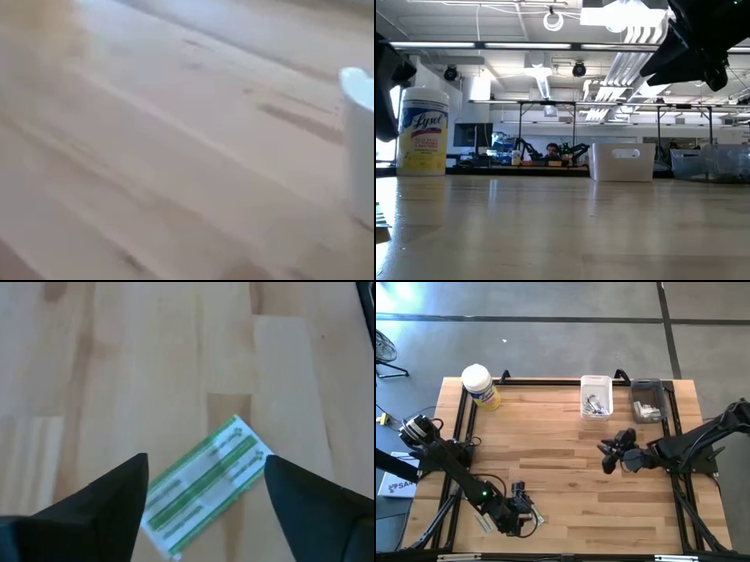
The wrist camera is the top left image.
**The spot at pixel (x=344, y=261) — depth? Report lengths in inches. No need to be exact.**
It's about 12 inches away.

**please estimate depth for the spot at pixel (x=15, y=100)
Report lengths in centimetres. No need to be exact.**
I'd estimate 43 centimetres.

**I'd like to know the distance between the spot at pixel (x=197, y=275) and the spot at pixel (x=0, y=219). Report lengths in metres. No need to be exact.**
~0.13 metres

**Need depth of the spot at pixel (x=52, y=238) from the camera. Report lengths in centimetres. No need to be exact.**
Depth: 33 centimetres.

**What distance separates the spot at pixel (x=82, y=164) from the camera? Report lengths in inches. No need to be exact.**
Roughly 15 inches.

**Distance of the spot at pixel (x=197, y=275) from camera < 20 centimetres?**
No.

